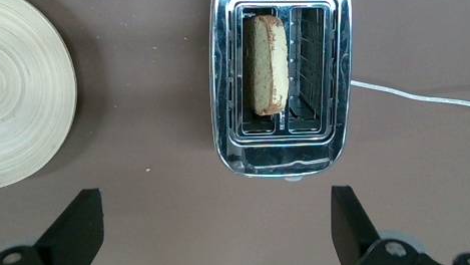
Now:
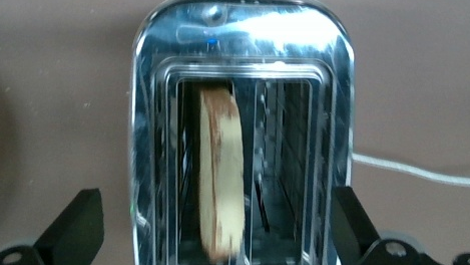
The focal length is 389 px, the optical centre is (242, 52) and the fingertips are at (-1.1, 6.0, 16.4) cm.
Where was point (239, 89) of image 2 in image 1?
[279, 13]
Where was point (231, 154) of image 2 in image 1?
[280, 46]
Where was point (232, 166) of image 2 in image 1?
[281, 53]
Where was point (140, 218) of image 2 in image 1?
[219, 98]
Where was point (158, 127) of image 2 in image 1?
[230, 40]
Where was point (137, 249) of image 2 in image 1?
[216, 120]
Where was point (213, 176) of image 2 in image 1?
[270, 59]
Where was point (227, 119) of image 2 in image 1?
[277, 27]
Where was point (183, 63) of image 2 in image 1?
out of view
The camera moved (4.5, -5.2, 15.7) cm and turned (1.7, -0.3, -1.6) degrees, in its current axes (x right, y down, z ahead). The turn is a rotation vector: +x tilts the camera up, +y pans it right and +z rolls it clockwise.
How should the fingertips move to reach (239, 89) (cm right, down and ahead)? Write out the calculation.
Same point in image 1: (279, 13)
Lens distortion: small
Without the rotation = (279, 13) rotated by (-1.7, 0.3, 1.6) degrees = (282, 26)
Shift in y = 26 − 89 = -63 px
Pixels from centre = 26 − 52 = -26 px
Depth = (focal length × move down − pixels from centre × move ahead) ÷ shift = (389 × (-5.2) − (-26) × 15.7) ÷ (-63) = (-2022.8 − (-408.2)) ÷ (-63) = -1614.6 ÷ (-63) = 25.6 cm
Right of the camera = (x − centre x) × depth ÷ focal length = (239 − 242) × 25.6 ÷ 389 = -0.2 cm
Down from the camera = (y − centre y) × depth ÷ focal length = (89 − 52) × 25.6 ÷ 389 = 2.4 cm
From the fingertips = (right, down, depth) − fingertips = (-0.2, 2.4, 25.6) − (-1.1, 6.0, 16.4) = (0.9, -3.6, 9.2) cm
If I closed now, would that point be between the fingertips? no
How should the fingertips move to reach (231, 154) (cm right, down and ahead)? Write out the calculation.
Same point in image 1: (280, 46)
Lens distortion: small
Without the rotation = (280, 46) rotated by (-1.7, 0.3, 1.6) degrees = (282, 59)
Shift in y = 59 − 154 = -95 px
Pixels from centre = 59 − 52 = 7 px
Depth = (focal length × move down − pixels from centre × move ahead) ÷ shift = (389 × (-5.2) − 7 × 15.7) ÷ (-95) = (-2022.8 − 109.9) ÷ (-95) = -2132.7 ÷ (-95) = 22.4 cm
Right of the camera = (x − centre x) × depth ÷ focal length = (231 − 242) × 22.4 ÷ 389 = -0.6 cm
Down from the camera = (y − centre y) × depth ÷ focal length = (154 − 52) × 22.4 ÷ 389 = 5.9 cm
From the fingertips = (right, down, depth) − fingertips = (-0.6, 5.9, 22.4) − (-1.1, 6.0, 16.4) = (0.5, -0.1, 6.0) cm
If I closed now, would that point be between the fingertips? no
